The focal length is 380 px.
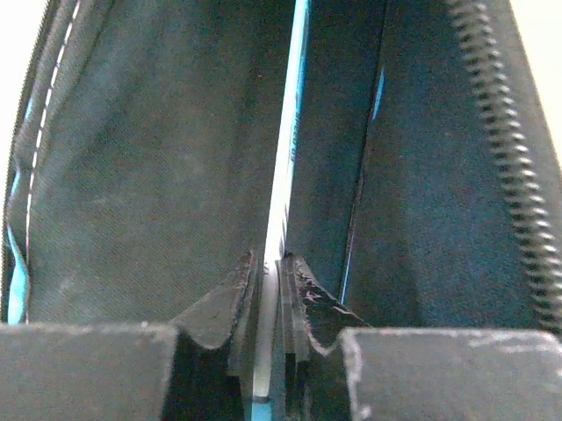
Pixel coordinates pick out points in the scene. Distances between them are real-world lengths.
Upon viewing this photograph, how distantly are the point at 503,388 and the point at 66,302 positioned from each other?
8.73 inches

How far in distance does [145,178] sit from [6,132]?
0.225ft

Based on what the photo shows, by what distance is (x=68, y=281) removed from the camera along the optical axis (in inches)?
7.99

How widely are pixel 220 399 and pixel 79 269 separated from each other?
0.18 meters

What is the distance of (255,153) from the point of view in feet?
0.75

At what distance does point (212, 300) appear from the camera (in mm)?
94

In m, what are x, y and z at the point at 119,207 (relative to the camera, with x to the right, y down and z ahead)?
(-0.091, -0.002, 0.211)

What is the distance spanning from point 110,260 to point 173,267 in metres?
0.04

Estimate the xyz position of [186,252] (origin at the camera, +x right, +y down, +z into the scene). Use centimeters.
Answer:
(-5.5, 2.4, 21.9)

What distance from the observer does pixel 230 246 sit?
22.1 centimetres

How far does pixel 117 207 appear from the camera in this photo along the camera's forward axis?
21.0 cm

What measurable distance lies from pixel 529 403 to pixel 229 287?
0.08m

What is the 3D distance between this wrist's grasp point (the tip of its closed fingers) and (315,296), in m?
0.05

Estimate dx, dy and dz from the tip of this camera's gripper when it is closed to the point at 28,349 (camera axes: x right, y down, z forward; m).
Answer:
(-0.019, -0.008, -0.117)

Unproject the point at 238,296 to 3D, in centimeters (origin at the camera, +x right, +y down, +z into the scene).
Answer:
(-1.1, 2.2, 9.6)

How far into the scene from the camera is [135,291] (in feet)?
0.69

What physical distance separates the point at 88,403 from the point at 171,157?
0.20m

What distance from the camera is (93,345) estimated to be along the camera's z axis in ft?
0.11

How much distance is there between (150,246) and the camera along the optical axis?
21.4 cm

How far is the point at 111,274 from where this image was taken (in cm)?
20.9

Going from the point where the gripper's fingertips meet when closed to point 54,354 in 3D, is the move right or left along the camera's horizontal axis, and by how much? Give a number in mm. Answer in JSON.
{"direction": "left", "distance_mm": 16}
